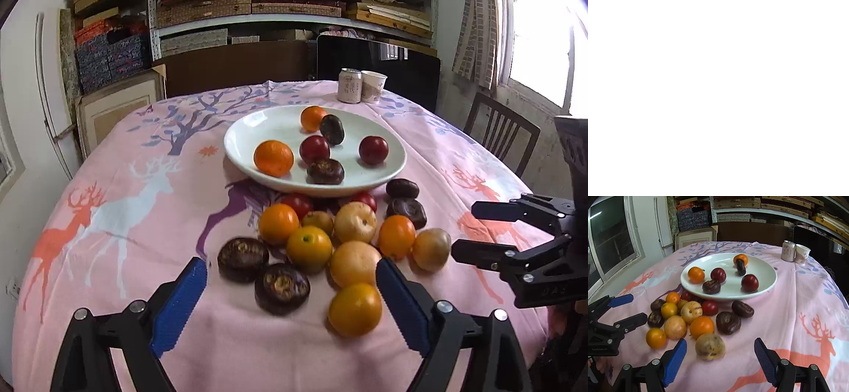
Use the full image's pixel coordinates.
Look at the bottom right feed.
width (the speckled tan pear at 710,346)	0.040 m
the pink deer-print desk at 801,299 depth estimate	0.221 m
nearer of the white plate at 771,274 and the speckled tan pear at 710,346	The speckled tan pear
